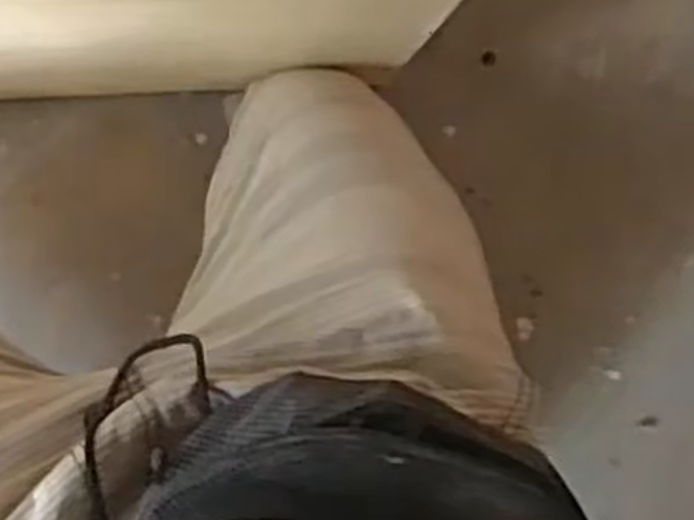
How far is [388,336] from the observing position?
0.602 metres

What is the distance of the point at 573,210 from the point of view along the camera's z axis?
0.876m

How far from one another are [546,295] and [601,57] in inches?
7.53

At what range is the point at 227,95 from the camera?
2.652 feet

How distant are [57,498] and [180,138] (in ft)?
1.218

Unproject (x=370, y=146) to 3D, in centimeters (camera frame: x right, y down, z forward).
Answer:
(1.1, -7.6, 70.4)

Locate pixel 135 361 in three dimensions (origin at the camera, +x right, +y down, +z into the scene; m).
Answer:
(-0.127, 0.061, 0.602)

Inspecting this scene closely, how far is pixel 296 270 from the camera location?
2.101 feet

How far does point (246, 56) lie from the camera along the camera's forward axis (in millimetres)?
751

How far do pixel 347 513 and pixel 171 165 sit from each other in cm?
42.0

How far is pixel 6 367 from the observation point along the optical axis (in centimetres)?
58.5

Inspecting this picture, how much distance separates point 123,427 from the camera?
1.751ft

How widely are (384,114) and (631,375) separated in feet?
0.973

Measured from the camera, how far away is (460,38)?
854mm

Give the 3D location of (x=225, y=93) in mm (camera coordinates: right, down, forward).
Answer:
(-98, -131, 808)

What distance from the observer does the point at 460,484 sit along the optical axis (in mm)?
467
